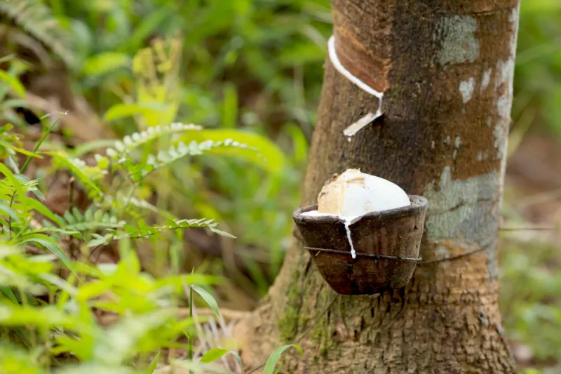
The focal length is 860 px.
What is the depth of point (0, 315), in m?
0.66
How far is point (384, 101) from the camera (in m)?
0.96
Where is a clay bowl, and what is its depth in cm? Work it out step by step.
Pixel: (369, 244)
Endpoints: (309, 251), (420, 243)
Span in the image = √((420 − 309)² + (251 − 243)²) = 111 px
Actual span ≈ 11.3 cm
Depth = focal length × actual span / span in the image = 860 × 11.3 / 111 = 87.5 cm
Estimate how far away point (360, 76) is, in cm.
98.4
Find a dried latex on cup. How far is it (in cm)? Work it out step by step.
Pixel: (357, 198)
Endpoints: (304, 214), (404, 191)
Span in the image = √((404 − 304)² + (214 − 191)²) = 103 px
Actual span ≈ 10.3 cm
Depth = focal length × actual span / span in the image = 860 × 10.3 / 103 = 86.0 cm
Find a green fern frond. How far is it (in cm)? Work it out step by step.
Pixel: (177, 154)
Endpoints: (128, 171), (246, 144)
Span in the image = √((246 − 128)² + (171 − 144)²) = 121 px
Actual span ≈ 13.9 cm
Depth = focal length × actual span / span in the image = 860 × 13.9 / 121 = 98.8 cm
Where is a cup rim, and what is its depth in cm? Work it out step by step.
Pixel: (385, 214)
Endpoints: (294, 218), (426, 207)
Span in the image = √((426 − 294)² + (218 − 207)²) = 132 px
Actual span ≈ 13.2 cm
Depth = focal length × actual span / span in the image = 860 × 13.2 / 132 = 86.0 cm
